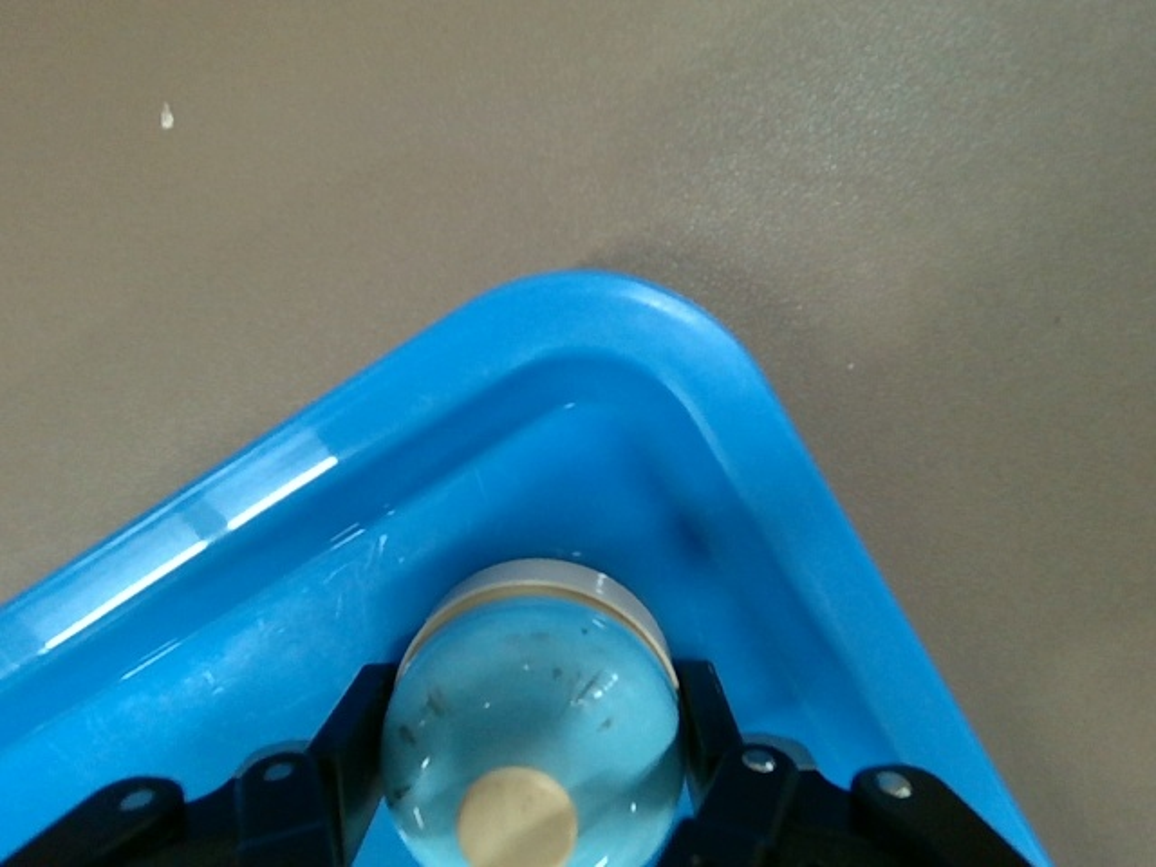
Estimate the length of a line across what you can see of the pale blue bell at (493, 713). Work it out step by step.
Actual span: about 5.4 cm
Edge pixels: (387, 713), (680, 713)
Span in the image = 680 - 387 = 293 px
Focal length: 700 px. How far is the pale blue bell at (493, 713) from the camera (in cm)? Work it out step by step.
Distance = focal length * actual span / span in the image = 700 * 5.4 / 293 = 12.9 cm
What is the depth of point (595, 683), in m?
0.12
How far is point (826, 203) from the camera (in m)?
0.14
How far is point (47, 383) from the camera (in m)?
0.15
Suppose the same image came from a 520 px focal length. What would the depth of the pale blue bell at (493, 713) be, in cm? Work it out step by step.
Distance = focal length * actual span / span in the image = 520 * 5.4 / 293 = 9.6 cm
